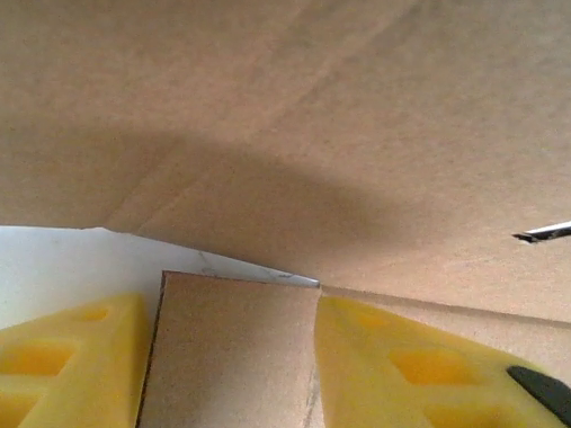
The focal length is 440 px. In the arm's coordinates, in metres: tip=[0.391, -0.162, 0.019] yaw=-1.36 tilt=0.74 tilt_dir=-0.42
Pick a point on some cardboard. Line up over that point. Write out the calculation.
Cardboard: pixel (228, 384)
Where the gripper would land: (218, 310)
Offset right in the image ≈ 0.003 m
Offset up in the image ≈ -0.017 m
Image right, in the arm's axes = (cos(yaw), sin(yaw)) = (cos(-1.36), sin(-1.36)) = (0.209, -0.978)
Image up, in the arm's axes = (-sin(yaw), cos(yaw)) = (0.978, 0.209)
Move = offset right * image right + offset up * image up = 0.003 * (0.209, -0.978) + (-0.017) * (0.978, 0.209) = (-0.016, -0.006) m
New position = tip + move = (0.391, -0.162) + (-0.016, -0.006) = (0.375, -0.168) m
Distance to move = sqrt((-0.016)^2 + (-0.006)^2) = 0.017 m
Already lined up (within 0.02 m)? 0.017 < 0.02, so yes
